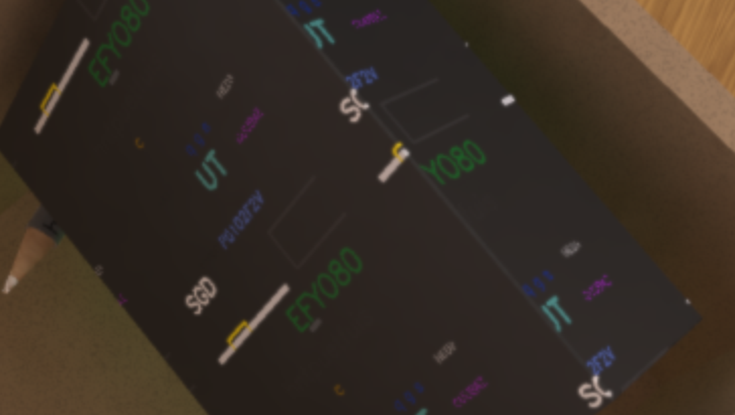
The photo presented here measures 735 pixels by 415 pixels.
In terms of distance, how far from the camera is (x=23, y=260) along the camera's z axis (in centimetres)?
53.1

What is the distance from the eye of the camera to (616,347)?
1.301 feet

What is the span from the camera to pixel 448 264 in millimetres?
402

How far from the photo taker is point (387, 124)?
0.401 m

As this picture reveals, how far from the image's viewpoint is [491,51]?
527 mm

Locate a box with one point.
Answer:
(324, 203)
